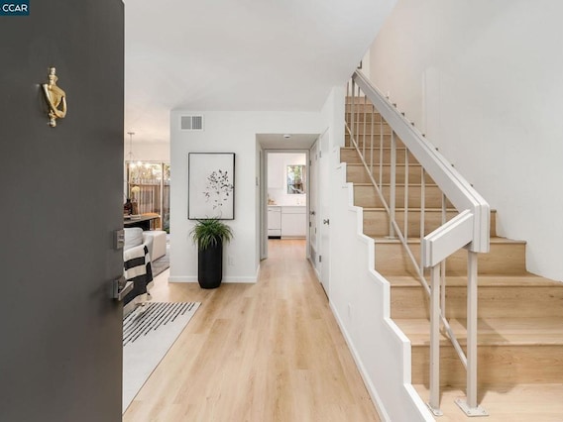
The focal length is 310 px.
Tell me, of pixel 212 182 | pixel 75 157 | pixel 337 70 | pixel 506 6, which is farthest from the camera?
pixel 212 182

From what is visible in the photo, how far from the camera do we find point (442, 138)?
9.33ft

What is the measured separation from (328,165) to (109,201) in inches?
103

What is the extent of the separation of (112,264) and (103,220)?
0.18 meters

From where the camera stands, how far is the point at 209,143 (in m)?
4.20

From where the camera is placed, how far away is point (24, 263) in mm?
703

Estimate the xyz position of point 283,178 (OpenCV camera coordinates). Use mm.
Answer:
(73, -931, 8921)

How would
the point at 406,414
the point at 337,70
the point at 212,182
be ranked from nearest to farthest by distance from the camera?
the point at 406,414 < the point at 337,70 < the point at 212,182

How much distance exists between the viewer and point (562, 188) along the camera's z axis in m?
1.65

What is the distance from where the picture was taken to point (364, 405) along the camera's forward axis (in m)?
1.75

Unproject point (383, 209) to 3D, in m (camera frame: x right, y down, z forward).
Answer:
(0.74, -0.01, 2.26)

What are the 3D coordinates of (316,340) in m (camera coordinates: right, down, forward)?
(0.29, 1.08, 2.57)

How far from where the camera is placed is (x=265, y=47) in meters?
2.36

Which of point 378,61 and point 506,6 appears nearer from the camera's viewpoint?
point 506,6

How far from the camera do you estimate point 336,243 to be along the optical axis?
294 cm

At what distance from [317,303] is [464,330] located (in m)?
2.03

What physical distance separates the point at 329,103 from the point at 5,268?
3243 mm

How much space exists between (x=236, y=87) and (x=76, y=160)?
2641 millimetres

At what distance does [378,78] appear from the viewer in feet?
15.3

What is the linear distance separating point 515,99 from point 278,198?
719cm

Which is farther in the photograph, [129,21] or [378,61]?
[378,61]

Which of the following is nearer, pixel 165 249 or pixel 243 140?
pixel 243 140

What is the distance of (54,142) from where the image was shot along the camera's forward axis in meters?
0.80
